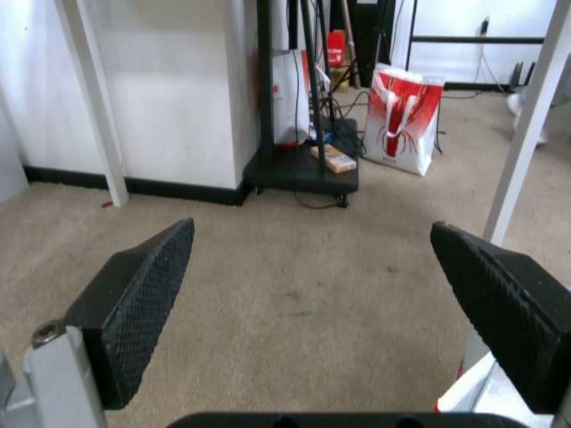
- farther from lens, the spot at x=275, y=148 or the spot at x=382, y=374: spot at x=275, y=148
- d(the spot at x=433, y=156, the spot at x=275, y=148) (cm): 78.9
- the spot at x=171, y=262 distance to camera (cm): 9.7
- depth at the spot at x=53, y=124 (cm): 106.5
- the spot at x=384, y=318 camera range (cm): 66.4
